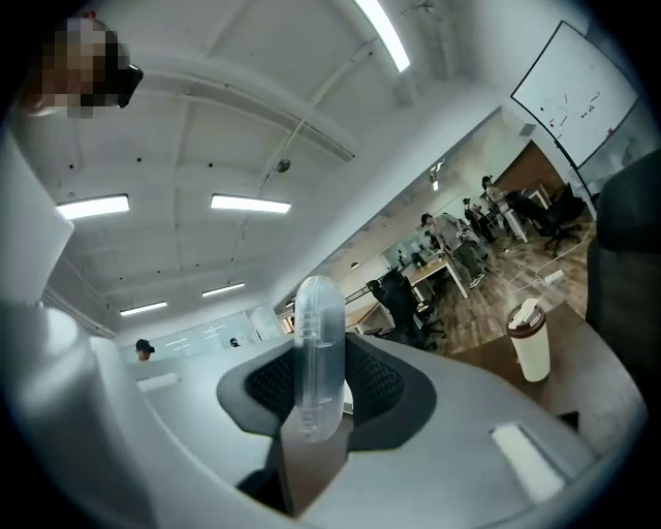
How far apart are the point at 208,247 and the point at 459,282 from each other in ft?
17.25

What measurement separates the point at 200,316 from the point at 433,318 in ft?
19.26

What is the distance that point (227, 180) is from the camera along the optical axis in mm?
2133

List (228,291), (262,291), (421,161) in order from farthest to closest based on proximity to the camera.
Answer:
(262,291) → (228,291) → (421,161)

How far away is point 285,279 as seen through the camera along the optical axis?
186.72 inches

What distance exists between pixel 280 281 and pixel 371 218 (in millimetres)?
3528

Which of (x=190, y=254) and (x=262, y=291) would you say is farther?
(x=262, y=291)

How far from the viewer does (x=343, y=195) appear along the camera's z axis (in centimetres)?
307.2

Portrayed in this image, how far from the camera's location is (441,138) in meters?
1.78

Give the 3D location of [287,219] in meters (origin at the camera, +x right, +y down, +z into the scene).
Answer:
(-1.168, -1.112, 4.047)

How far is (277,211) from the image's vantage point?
7.535 feet

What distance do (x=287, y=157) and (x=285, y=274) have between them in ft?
10.76

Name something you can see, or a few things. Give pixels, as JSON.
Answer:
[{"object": "calculator", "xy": [318, 346]}]

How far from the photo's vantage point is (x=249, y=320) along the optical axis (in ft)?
15.36

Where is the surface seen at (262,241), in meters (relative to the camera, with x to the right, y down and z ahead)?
(-1.978, -0.566, 4.296)

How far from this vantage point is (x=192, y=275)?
3.58 m

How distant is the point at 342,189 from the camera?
305.5 cm

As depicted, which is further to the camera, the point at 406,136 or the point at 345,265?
the point at 345,265
